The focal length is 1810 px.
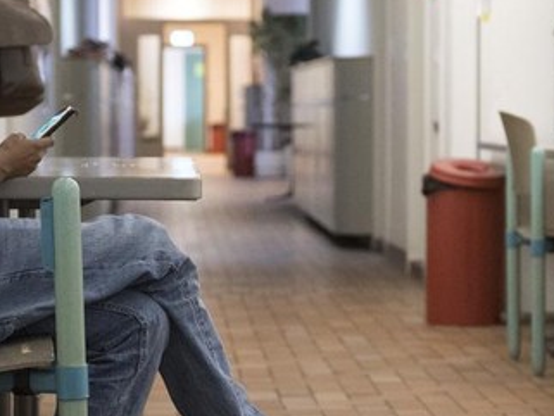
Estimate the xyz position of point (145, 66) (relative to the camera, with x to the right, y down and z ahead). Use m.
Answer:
(-2.41, -2.60, 33.49)

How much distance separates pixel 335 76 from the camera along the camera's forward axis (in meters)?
11.1

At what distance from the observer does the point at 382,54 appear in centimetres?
1091

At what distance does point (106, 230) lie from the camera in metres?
2.92

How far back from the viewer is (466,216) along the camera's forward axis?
23.0 feet

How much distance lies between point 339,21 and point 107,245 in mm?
10999

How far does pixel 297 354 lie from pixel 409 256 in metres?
3.00

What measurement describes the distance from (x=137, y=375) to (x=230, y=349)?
348cm

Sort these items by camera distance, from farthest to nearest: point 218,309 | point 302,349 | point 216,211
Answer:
point 216,211, point 218,309, point 302,349

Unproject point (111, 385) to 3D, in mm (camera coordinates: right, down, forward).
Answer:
(-268, 287, 2930)

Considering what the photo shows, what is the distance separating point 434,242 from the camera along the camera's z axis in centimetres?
709

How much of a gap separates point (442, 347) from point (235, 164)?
17.3 meters

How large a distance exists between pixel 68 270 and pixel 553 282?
181 inches

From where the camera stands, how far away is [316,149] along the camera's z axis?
40.2ft

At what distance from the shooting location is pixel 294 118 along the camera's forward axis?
46.6 feet

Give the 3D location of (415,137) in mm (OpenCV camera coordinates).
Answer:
(720, -369, 9451)

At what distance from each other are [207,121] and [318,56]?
61.8ft

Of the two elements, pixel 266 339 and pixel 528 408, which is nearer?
pixel 528 408

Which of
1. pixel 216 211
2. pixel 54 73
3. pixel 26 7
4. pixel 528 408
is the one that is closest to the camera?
pixel 26 7

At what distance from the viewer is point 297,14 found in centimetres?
2155

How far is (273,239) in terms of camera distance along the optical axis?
11954 mm

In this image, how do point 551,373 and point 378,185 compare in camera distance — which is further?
point 378,185

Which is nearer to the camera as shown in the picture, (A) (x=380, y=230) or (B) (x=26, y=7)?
(B) (x=26, y=7)
